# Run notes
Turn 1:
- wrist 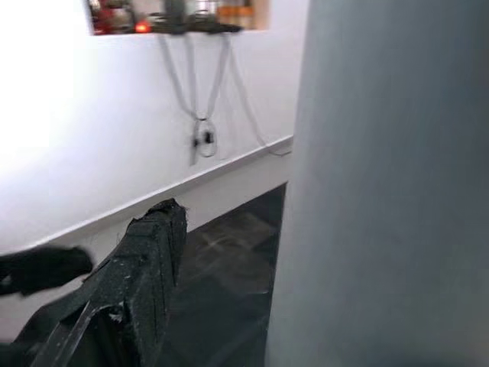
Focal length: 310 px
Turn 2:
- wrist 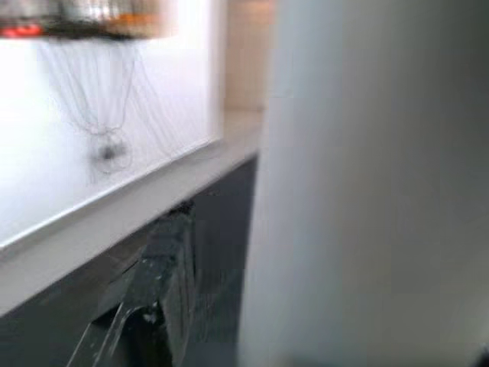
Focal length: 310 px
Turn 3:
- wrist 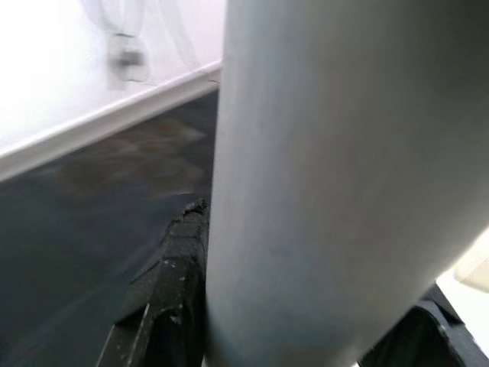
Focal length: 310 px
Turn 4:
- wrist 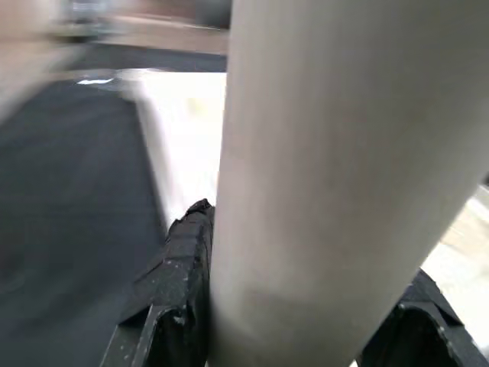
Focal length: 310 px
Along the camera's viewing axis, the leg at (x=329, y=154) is 49 mm out.
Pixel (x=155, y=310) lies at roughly 56 mm from the camera.
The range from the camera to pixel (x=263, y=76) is 49 mm.
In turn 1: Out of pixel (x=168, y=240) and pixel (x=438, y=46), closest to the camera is pixel (x=438, y=46).
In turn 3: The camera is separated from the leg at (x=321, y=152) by 47 mm.
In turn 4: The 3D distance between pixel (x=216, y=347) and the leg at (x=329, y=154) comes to 48 mm.
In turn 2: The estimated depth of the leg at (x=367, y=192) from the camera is 51 mm.
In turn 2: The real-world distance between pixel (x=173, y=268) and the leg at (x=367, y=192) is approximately 46 mm.
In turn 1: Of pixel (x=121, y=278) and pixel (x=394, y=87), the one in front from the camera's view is pixel (x=394, y=87).
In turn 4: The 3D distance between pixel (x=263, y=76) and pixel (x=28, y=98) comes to 458 mm.
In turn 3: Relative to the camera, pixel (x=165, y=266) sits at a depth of 64 mm.
